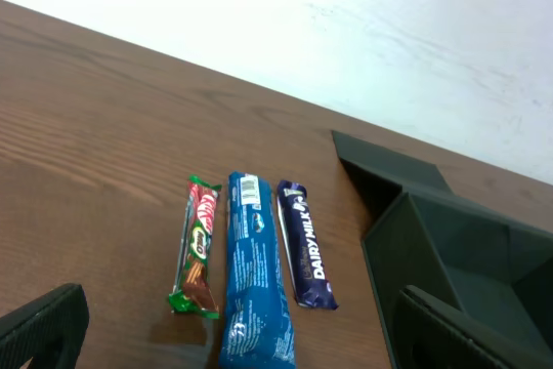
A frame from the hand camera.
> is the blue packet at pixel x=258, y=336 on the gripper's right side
yes
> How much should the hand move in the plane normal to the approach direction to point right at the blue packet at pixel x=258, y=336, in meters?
right: 0.014 meters, down: 0.108 meters
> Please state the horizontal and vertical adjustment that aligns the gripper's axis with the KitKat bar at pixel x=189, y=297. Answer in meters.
left: 0.032 meters, down: 0.099 meters
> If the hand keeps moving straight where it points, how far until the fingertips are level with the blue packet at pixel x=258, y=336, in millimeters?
77 millimeters
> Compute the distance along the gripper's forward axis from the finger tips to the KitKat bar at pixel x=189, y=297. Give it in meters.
0.102 meters
